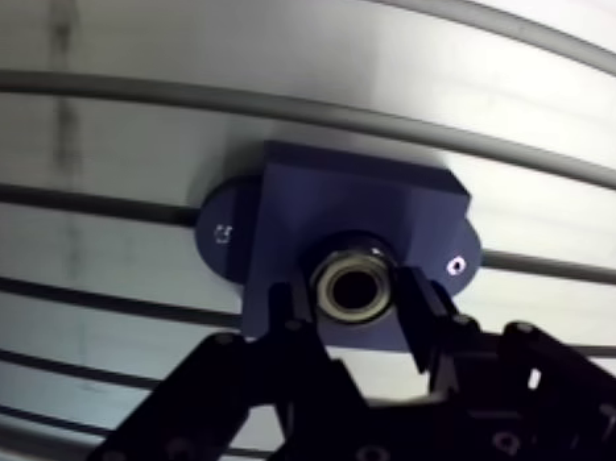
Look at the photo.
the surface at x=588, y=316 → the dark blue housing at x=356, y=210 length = 160 millimeters.
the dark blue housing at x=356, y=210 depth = 177 millimeters.
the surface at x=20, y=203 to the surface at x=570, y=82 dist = 237 millimeters.
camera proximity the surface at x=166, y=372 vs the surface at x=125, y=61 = The surface at x=125, y=61.
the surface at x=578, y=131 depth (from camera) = 192 millimeters.
